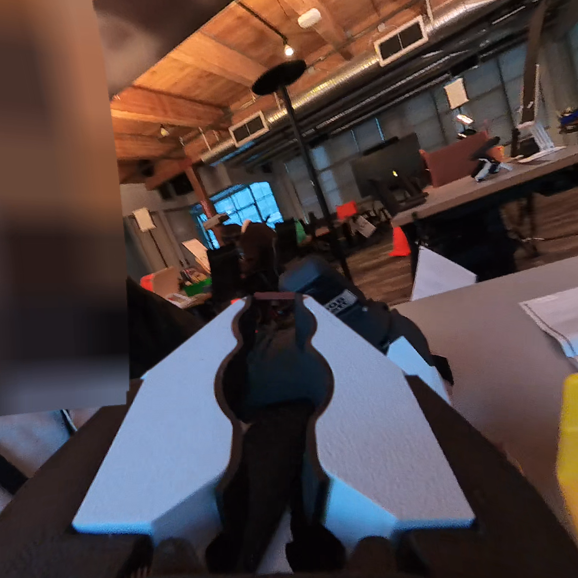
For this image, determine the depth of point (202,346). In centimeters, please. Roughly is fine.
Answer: Roughly 10 cm from the viewpoint.
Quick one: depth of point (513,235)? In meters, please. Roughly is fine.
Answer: Its depth is about 3.69 m.
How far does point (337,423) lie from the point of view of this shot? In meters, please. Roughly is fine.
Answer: Roughly 0.08 m from the viewpoint.
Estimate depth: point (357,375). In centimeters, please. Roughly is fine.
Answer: About 9 cm.
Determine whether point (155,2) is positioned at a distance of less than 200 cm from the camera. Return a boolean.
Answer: false
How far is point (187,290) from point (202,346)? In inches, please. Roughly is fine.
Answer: 140 in or so.
